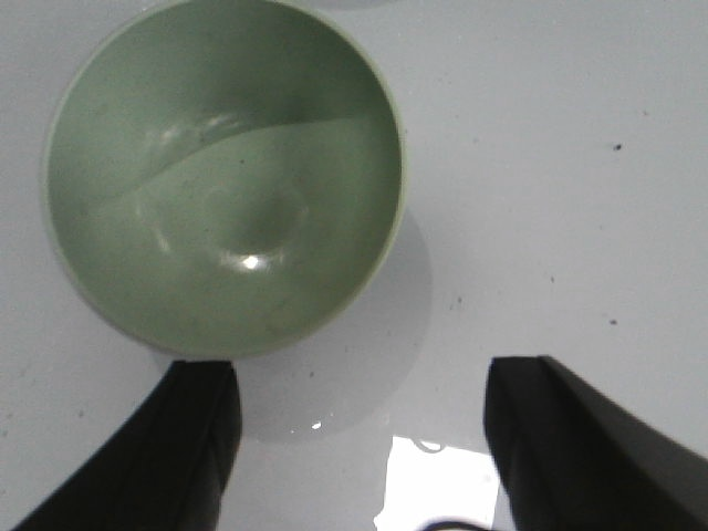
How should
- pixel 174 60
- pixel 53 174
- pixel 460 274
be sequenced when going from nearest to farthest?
pixel 53 174 < pixel 174 60 < pixel 460 274

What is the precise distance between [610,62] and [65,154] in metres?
0.251

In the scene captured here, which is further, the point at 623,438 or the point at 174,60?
the point at 174,60

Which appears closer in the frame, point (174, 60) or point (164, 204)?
point (174, 60)

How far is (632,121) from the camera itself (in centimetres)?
26.5

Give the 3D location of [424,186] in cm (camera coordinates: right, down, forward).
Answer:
(3.5, -3.2, 26.2)

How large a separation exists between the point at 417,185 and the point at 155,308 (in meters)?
0.131

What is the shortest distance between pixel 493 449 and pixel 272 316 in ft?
0.469

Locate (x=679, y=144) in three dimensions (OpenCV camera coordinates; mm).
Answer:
(158, -52, 263)

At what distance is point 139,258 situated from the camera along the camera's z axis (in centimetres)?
23.8

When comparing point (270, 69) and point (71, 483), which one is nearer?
point (71, 483)

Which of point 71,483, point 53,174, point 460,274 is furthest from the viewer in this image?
point 460,274

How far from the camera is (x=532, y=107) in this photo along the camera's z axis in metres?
0.266

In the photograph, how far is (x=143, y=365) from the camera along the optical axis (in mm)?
254

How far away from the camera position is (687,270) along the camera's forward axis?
0.256m

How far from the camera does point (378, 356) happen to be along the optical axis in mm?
253

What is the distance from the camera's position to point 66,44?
0.272 m

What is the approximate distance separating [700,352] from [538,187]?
4.13 inches

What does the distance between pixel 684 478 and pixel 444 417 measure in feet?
0.599

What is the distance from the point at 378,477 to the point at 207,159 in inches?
6.64

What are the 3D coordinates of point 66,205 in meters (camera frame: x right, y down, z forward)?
(-0.112, -0.019, 0.216)

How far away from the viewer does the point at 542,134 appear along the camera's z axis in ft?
0.867

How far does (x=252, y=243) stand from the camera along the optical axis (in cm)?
25.9
